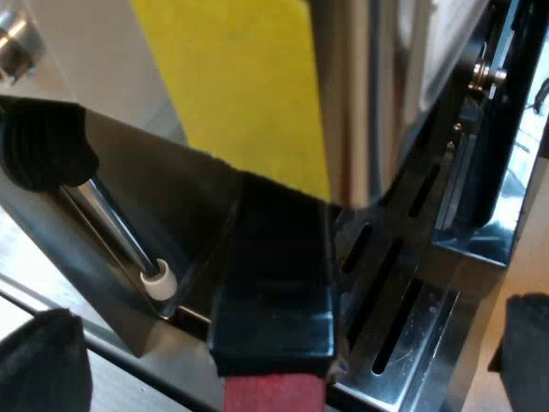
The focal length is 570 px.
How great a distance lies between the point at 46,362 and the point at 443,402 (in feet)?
0.591

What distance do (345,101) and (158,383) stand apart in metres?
0.212

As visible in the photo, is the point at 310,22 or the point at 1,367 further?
the point at 1,367

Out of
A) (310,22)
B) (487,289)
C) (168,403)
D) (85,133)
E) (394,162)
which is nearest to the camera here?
(310,22)

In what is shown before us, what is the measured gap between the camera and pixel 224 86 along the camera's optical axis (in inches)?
3.04

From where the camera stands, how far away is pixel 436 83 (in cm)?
8.5

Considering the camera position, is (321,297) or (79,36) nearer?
(79,36)

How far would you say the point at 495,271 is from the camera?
0.150 meters

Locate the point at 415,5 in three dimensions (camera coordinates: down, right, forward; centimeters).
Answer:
(-2.3, 1.6, 6.7)

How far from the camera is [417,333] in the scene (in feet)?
0.801

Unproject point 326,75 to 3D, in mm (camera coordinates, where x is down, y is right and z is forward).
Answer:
(-15, 6, 67)

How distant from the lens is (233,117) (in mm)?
81

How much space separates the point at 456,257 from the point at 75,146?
4.43 inches

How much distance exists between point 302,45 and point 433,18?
0.065ft

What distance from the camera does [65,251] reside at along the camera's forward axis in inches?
7.92

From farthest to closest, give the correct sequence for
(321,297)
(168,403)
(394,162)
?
1. (168,403)
2. (321,297)
3. (394,162)

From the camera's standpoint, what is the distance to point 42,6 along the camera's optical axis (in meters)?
0.086

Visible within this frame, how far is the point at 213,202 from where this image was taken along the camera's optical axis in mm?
271

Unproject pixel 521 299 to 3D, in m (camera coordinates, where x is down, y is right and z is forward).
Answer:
(0.018, 0.048, 0.110)

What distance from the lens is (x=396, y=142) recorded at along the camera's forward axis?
0.263 ft

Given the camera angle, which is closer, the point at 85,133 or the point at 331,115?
the point at 331,115

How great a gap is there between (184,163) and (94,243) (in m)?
0.051

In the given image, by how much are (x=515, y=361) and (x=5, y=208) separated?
5.82 inches
